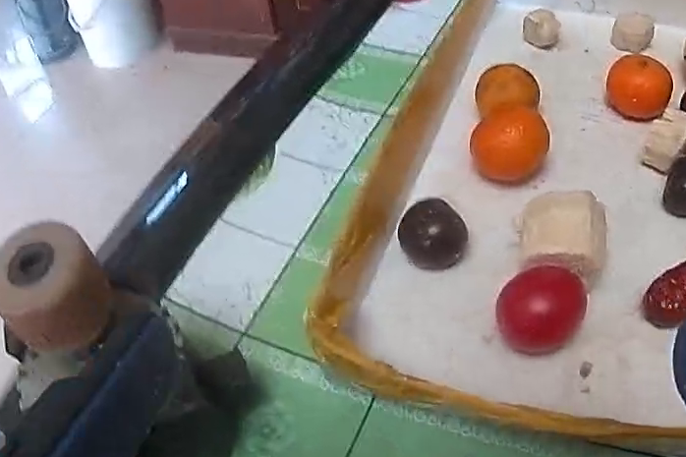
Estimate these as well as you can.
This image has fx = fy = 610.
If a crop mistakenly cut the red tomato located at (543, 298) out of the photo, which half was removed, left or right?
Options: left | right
right
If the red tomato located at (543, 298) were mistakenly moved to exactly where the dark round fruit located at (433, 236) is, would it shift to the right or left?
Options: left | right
left
